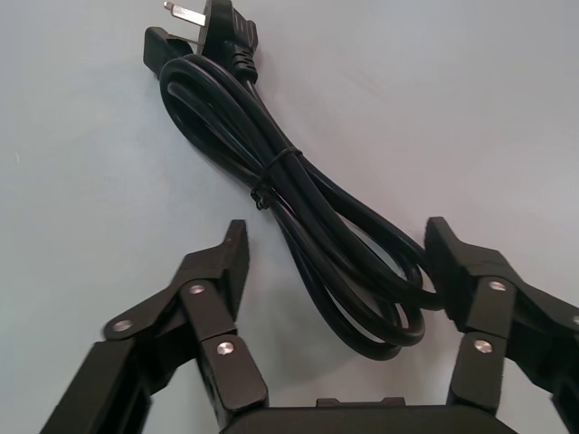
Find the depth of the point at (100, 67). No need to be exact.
0.27 metres
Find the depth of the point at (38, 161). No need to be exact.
0.25 metres
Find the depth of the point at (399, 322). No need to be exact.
0.16 metres
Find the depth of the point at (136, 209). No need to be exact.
0.23 metres
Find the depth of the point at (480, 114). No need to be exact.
0.21 metres
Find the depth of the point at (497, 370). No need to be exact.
0.08 metres
